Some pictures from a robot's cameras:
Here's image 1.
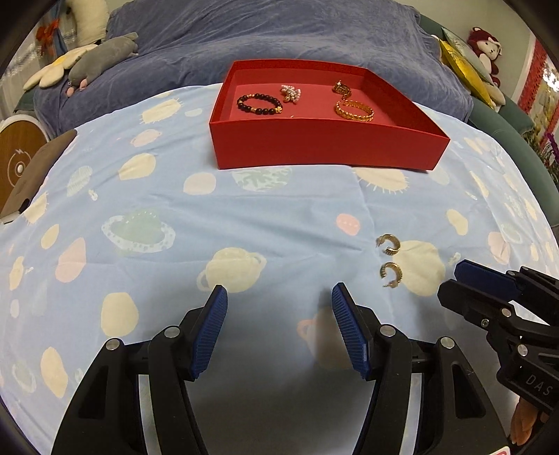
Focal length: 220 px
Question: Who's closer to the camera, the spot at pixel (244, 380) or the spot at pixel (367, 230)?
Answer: spot at pixel (244, 380)

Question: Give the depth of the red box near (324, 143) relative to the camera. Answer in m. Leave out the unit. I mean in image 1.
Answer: 0.170

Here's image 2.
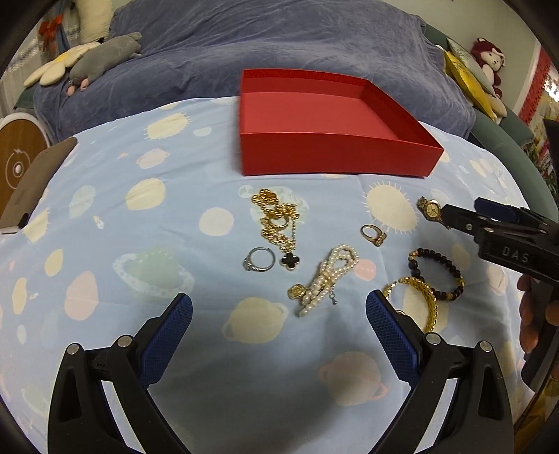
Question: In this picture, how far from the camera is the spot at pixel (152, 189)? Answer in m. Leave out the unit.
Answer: 0.186

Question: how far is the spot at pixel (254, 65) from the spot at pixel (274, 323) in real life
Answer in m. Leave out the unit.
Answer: 0.766

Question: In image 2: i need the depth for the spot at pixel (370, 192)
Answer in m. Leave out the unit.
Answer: 0.208

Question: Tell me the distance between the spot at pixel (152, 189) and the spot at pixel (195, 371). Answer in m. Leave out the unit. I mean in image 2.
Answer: 0.169

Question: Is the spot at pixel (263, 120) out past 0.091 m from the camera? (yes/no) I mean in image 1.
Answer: yes

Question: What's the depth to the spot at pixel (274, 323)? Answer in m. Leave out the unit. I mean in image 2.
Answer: 0.134

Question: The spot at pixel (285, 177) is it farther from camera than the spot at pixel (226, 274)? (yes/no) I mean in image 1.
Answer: yes

